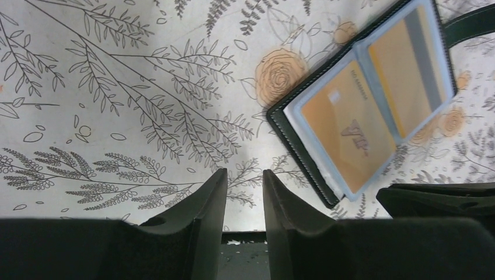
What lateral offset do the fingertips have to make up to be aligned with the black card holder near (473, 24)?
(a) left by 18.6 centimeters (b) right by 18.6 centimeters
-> b
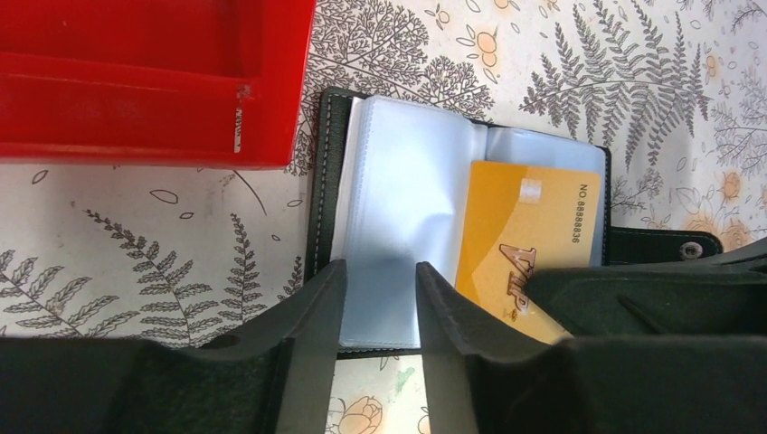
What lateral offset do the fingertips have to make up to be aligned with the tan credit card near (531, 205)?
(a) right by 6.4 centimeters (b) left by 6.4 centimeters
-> a
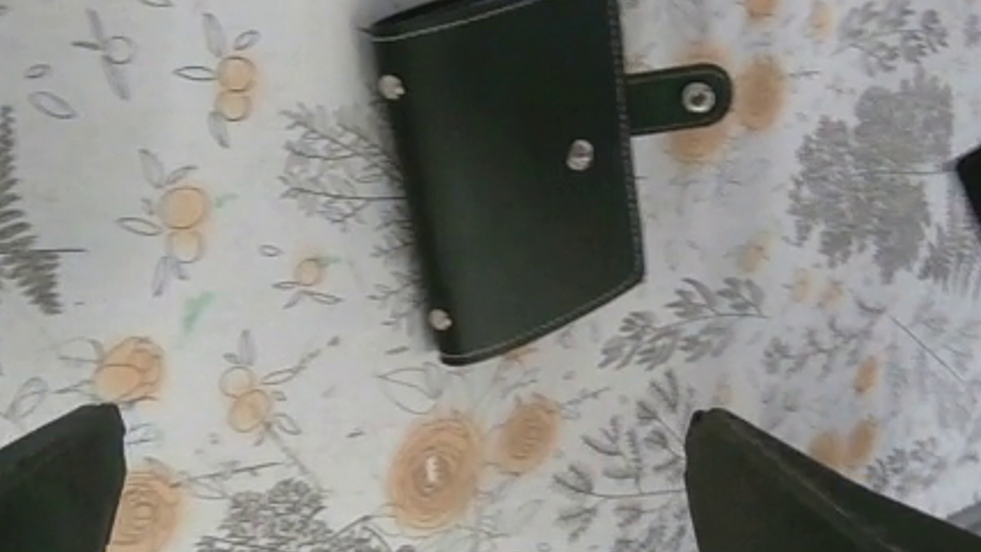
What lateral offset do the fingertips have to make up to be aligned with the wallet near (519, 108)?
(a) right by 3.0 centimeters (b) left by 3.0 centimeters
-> a
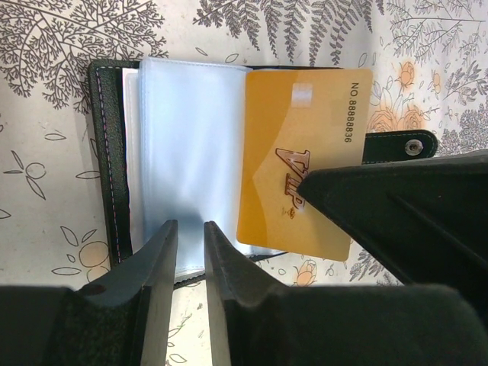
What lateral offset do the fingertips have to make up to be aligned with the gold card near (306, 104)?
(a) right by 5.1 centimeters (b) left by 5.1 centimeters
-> a
